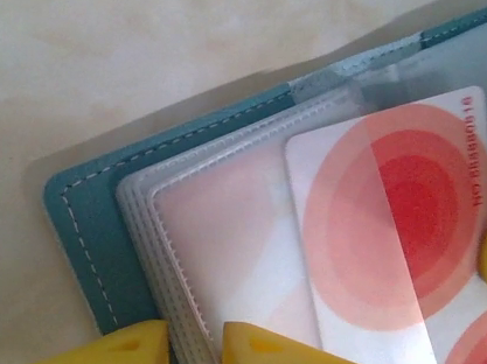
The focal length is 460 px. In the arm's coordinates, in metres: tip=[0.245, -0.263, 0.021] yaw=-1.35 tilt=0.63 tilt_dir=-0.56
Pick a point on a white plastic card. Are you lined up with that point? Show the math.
White plastic card: pixel (397, 233)
Spot straight below the gripper: (194, 345)
Gap right in the image: about 0.049 m
Gap up in the image: about 0.021 m
Image right, in the arm's axes = (cos(yaw), sin(yaw)) = (cos(-1.35), sin(-1.35)) = (0.219, -0.976)
Image up, in the arm's axes = (-sin(yaw), cos(yaw)) = (0.976, 0.219)
Move = gap right * image right + gap up * image up = 0.049 * (0.219, -0.976) + 0.021 * (0.976, 0.219) = (0.031, -0.043) m
New position = tip + move = (0.245, -0.263) + (0.031, -0.043) = (0.276, -0.306) m
Distance to move = sqrt(0.031^2 + (-0.043)^2) = 0.053 m
Lined up (within 0.02 m)? 0.053 >= 0.02, so no
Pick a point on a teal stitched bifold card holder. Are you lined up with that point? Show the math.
Teal stitched bifold card holder: pixel (89, 244)
Spot straight below the gripper: (194, 345)
Gap right in the image: about -0.020 m
Gap up in the image: about 0.021 m
Image right, in the arm's axes = (cos(yaw), sin(yaw)) = (cos(-1.35), sin(-1.35)) = (0.219, -0.976)
Image up, in the arm's axes = (-sin(yaw), cos(yaw)) = (0.976, 0.219)
Move = gap right * image right + gap up * image up = -0.020 * (0.219, -0.976) + 0.021 * (0.976, 0.219) = (0.016, 0.024) m
New position = tip + move = (0.245, -0.263) + (0.016, 0.024) = (0.261, -0.239) m
Distance to move = sqrt(0.016^2 + 0.024^2) = 0.029 m
Lined up (within 0.02 m)? 0.029 >= 0.02, so no
